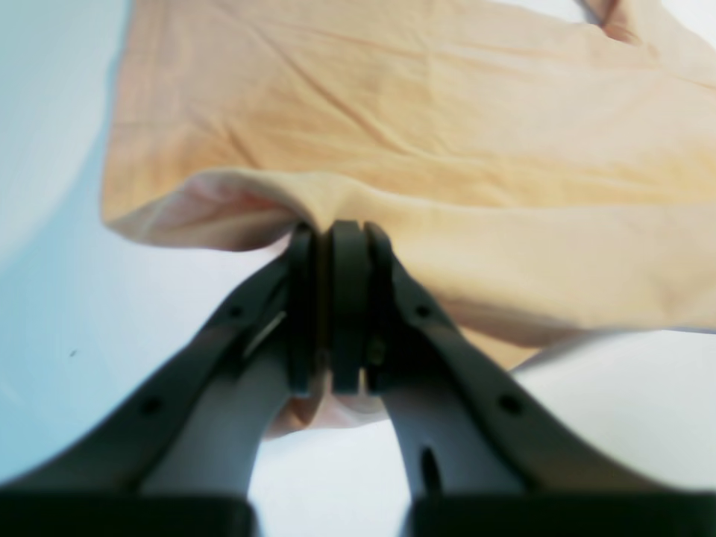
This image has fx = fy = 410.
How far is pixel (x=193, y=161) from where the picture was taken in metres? 0.245 m
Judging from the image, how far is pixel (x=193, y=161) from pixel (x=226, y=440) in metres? 0.212 m
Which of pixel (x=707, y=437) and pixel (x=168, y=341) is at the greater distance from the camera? Pixel (x=707, y=437)
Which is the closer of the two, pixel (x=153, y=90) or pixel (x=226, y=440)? Pixel (x=226, y=440)
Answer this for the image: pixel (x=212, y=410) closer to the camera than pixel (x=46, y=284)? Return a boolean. True
